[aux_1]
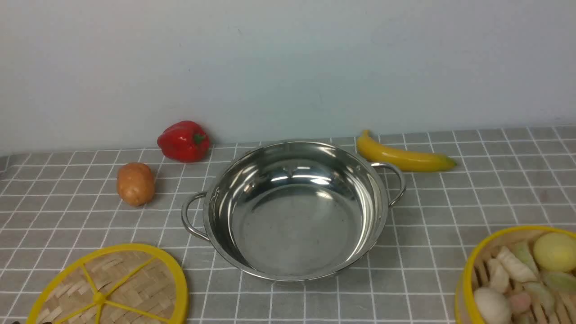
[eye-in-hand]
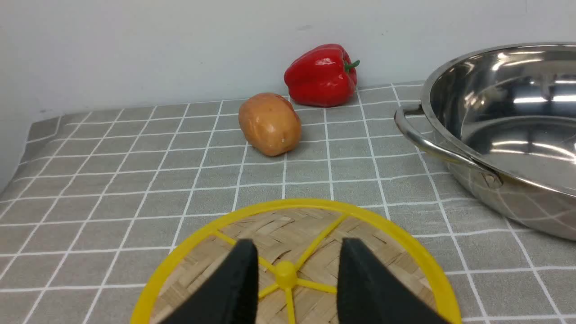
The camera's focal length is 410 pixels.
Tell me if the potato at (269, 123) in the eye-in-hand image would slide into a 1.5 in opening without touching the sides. no
